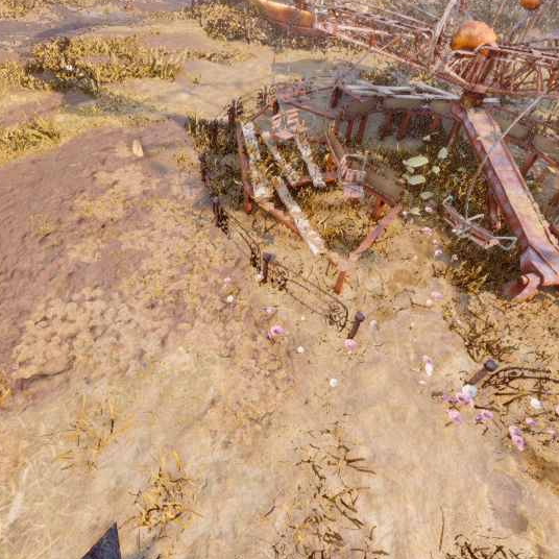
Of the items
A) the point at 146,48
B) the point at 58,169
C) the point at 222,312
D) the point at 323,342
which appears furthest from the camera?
the point at 146,48

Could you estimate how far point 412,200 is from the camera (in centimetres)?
915

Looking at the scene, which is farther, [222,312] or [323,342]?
[222,312]

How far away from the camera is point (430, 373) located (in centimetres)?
530

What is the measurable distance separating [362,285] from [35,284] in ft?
20.9

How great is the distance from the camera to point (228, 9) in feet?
77.3

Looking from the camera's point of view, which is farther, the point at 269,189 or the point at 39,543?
the point at 269,189

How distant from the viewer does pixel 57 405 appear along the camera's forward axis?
4997mm

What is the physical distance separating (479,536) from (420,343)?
2.72m

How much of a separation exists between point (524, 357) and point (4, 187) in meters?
12.3

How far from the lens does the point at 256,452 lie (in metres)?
4.52

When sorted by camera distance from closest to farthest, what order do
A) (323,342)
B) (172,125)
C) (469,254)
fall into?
(323,342) < (469,254) < (172,125)

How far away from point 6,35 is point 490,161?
24826 millimetres

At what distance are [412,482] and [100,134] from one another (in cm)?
1199

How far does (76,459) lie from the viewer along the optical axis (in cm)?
455

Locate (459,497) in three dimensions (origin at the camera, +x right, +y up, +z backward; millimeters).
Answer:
(2349, -2848, -4388)

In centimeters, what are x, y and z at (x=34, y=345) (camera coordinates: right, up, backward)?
(-410, -111, -557)

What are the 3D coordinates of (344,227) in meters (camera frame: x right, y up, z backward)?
(1.57, 1.25, -8.03)

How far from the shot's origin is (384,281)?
696cm

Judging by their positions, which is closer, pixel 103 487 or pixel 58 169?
pixel 103 487

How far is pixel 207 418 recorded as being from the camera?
482 cm

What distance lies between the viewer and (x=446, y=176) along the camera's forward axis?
9.85 meters

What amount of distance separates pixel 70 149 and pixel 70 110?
277 cm
